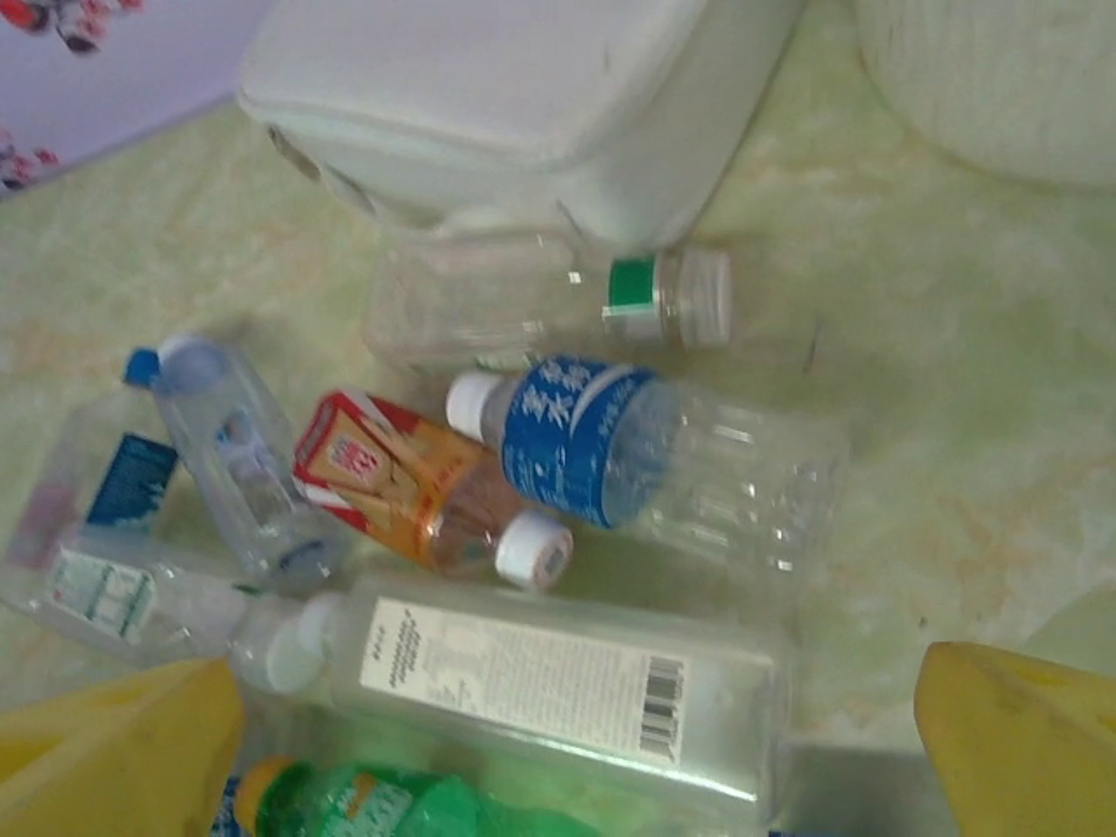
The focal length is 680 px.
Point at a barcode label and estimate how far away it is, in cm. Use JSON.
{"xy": [660, 724], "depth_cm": 20.8}
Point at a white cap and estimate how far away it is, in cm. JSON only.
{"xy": [536, 544], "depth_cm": 26.3}
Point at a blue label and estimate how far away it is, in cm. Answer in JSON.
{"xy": [133, 487], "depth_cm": 39.4}
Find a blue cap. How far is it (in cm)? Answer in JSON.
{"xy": [142, 370], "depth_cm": 41.0}
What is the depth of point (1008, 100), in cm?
23.3
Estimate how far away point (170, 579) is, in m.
0.321
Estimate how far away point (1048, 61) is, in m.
0.209
